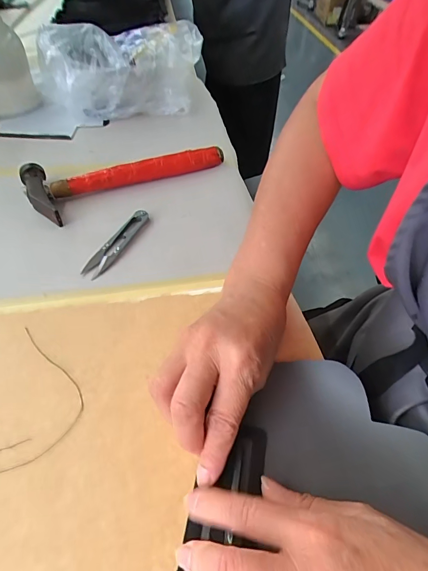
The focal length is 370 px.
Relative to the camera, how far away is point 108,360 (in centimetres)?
30.4

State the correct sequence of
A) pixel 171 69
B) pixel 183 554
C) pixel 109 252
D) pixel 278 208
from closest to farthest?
1. pixel 183 554
2. pixel 278 208
3. pixel 109 252
4. pixel 171 69

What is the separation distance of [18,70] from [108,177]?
0.861ft

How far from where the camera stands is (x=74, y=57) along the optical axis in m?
0.488

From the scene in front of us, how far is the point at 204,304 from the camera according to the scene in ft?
1.125

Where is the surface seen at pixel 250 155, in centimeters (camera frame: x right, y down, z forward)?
(15.4, -54.5, 153.7)

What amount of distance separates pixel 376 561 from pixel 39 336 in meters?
0.281

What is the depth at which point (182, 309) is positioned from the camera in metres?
0.339

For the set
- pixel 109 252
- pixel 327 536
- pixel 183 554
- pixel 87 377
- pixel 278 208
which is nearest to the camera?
pixel 327 536

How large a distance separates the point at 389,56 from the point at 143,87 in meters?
0.373

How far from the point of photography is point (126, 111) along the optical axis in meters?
0.548

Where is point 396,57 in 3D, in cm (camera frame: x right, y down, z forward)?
(12.7, -15.8, 25.5)

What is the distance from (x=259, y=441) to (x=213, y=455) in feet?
0.141

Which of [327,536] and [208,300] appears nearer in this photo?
[327,536]

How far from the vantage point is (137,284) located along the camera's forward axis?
35.4 centimetres

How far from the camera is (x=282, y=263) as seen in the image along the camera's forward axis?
30.6cm

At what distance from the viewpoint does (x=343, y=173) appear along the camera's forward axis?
32.6 cm

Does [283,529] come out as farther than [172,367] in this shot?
No

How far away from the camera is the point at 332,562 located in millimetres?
175

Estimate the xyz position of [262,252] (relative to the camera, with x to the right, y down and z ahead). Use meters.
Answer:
(0.041, -0.028, 0.311)

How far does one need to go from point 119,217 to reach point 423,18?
318mm

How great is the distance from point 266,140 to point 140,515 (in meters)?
1.515

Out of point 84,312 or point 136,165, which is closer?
point 84,312
